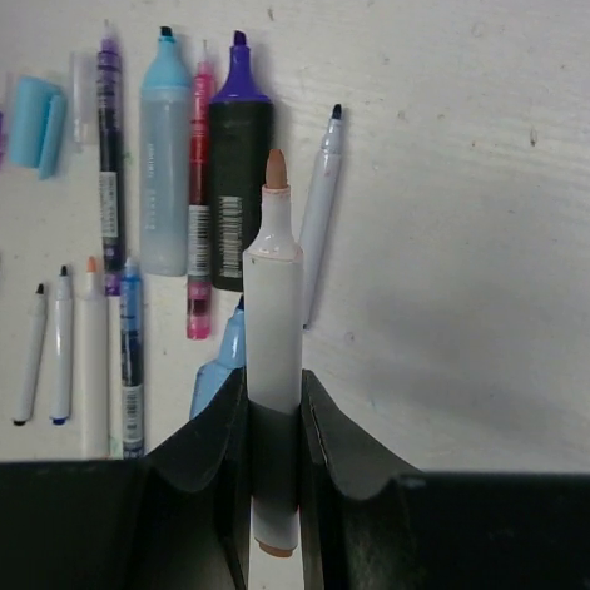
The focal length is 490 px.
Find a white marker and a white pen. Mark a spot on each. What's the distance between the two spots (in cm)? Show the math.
White marker: pixel (64, 308), depth ≈ 25.3 cm
White pen: pixel (23, 414), depth ≈ 27.7 cm
Gap across the image ≈ 6.9 cm
Depth gap = 27.7 − 25.3 = 2.4 cm
Distance = √(gap across the image² + depth gap²) = √(6.9² + 2.4²) = 7.3 cm
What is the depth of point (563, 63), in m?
0.151
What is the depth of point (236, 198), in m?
0.191
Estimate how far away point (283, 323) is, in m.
0.102
